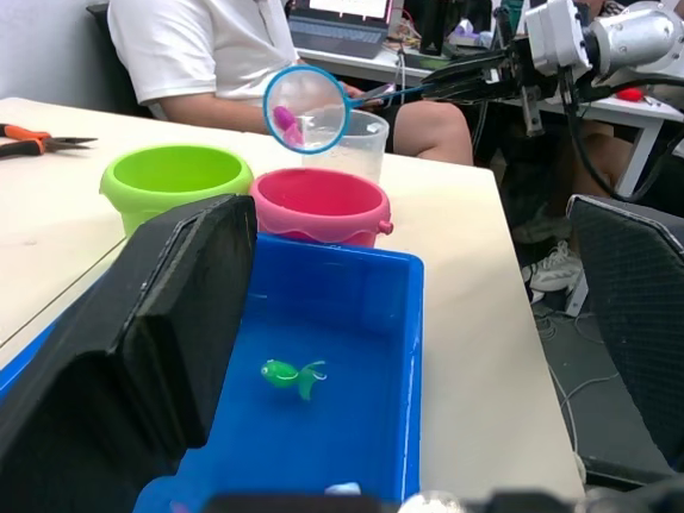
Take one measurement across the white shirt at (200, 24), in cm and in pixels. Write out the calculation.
Actual span ~ 35.5 cm
Edge pixels: (108, 23), (287, 25)
Span in the image = sqrt((287 - 108)**2 + (25 - 23)**2) = 179 px
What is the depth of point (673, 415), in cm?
6.8
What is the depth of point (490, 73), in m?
0.43
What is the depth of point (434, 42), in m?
1.37
